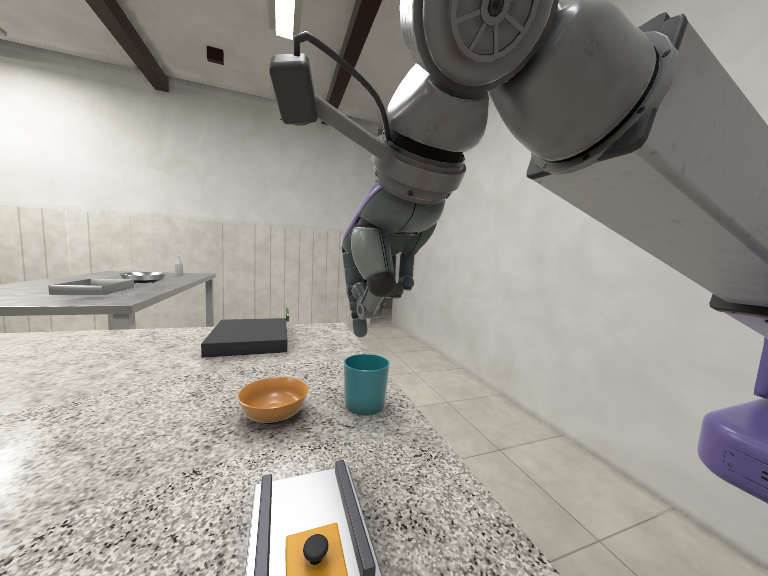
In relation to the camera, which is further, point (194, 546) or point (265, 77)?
point (265, 77)

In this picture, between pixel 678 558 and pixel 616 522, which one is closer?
pixel 678 558

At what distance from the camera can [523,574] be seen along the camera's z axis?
0.278m

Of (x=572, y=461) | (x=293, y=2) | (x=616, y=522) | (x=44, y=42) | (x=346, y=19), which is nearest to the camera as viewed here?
(x=616, y=522)

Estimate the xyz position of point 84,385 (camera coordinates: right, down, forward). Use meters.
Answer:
(-0.621, 0.202, 0.591)

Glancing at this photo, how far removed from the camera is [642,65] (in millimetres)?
146

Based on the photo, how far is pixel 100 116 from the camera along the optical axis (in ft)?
10.971

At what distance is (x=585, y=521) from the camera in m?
1.328

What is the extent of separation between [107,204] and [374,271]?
4778mm

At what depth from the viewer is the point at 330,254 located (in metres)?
4.380

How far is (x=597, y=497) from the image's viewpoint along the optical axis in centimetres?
146.9

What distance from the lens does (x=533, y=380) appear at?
7.290ft

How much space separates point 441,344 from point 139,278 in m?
2.936

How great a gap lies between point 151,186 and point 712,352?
17.143 feet

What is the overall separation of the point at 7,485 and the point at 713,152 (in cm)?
75.2

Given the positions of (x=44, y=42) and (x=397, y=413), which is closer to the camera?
(x=397, y=413)

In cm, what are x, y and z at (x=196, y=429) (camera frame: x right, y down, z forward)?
(-30.9, 23.3, 47.0)

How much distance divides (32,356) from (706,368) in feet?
8.092

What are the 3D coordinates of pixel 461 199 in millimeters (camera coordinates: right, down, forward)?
(852, -972, 3134)

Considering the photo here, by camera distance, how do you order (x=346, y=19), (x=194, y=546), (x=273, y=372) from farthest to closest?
1. (x=346, y=19)
2. (x=273, y=372)
3. (x=194, y=546)

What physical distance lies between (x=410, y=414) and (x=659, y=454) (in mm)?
1780

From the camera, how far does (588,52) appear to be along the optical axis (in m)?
0.137

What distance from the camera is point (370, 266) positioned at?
21.4cm
